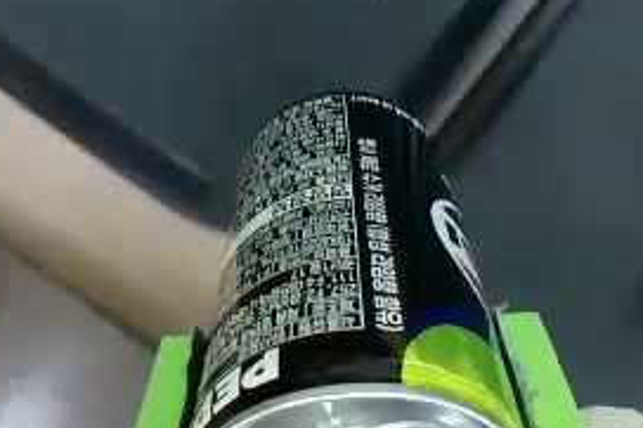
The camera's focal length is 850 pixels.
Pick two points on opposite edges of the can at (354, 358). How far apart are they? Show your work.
Real span ~ 4.5 cm
Edge pixels: (204, 358), (504, 358)
Span in pixels = 504 - 204 = 300 px
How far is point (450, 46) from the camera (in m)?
0.310
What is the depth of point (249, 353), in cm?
12.0
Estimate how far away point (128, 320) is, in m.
0.349
